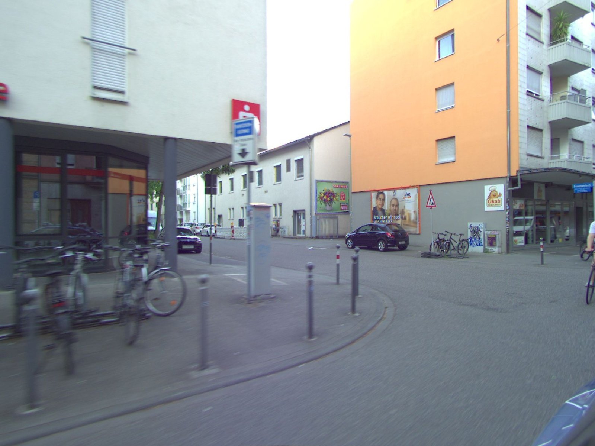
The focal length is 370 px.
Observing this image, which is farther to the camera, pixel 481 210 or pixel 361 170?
pixel 361 170

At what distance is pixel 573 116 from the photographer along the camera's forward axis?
1884cm

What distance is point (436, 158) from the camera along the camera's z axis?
20.7 m

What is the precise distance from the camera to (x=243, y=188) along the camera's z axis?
145 ft

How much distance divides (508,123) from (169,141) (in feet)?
52.2

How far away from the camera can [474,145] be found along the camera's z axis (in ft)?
62.1

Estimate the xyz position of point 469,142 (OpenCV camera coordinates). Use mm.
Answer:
(8725, -3945, 19114)

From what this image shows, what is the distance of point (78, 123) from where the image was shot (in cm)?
741

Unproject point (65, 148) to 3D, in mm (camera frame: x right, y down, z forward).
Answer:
(-5651, -1735, 8716)

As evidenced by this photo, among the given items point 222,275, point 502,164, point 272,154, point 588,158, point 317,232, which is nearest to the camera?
point 222,275

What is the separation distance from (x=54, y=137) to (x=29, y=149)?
580 mm

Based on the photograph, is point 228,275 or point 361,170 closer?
point 228,275

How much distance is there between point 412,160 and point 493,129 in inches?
186

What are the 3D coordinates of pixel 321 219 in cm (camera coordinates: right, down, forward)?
(209, -30, 3203)

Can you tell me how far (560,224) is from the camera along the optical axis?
22.3 meters

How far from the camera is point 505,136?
17705mm

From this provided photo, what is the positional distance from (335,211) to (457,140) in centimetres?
1440

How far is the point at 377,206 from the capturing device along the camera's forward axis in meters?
24.3

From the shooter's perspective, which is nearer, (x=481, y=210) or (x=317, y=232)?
(x=481, y=210)

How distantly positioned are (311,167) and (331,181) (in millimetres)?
2180

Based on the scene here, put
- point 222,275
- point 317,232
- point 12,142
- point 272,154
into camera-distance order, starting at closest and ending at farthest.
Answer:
point 12,142, point 222,275, point 317,232, point 272,154

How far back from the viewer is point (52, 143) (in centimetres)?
856

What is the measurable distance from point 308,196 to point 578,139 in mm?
18617
